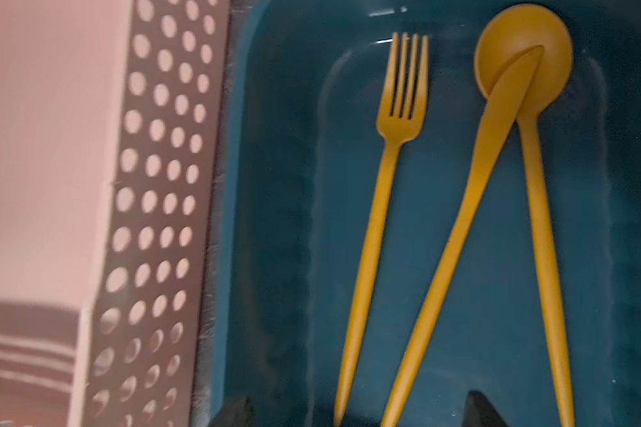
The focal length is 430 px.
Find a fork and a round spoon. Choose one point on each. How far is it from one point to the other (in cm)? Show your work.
Fork: at (404, 96), depth ≈ 21.4 cm
Round spoon: at (523, 27), depth ≈ 18.8 cm
Difference across the image ≈ 5.5 cm
Depth difference = 21.4 - 18.8 = 2.6 cm
Distance = √(difference across the image² + depth difference²) = √(5.5² + 2.6²) = 6.1 cm
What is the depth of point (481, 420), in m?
0.081
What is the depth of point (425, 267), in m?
0.204
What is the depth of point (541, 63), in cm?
18.9
